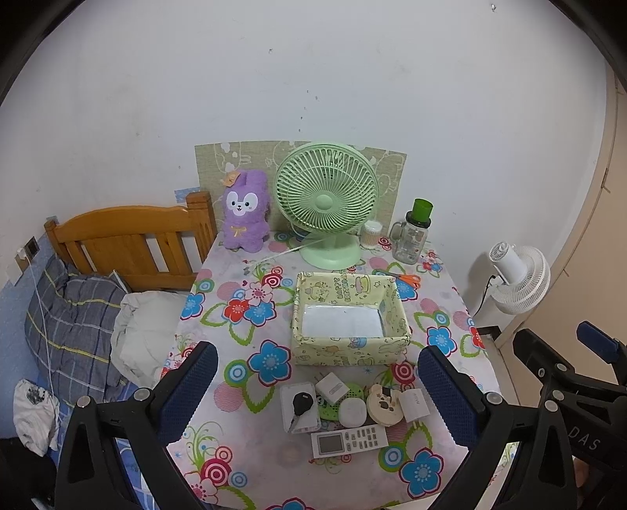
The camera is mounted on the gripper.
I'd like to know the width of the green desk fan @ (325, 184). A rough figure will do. About 21 cm
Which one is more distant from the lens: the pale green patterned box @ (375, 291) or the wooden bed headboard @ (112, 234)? The wooden bed headboard
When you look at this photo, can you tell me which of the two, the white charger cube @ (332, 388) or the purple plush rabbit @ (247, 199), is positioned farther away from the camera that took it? The purple plush rabbit
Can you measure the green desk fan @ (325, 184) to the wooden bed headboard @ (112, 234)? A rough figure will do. About 82 cm
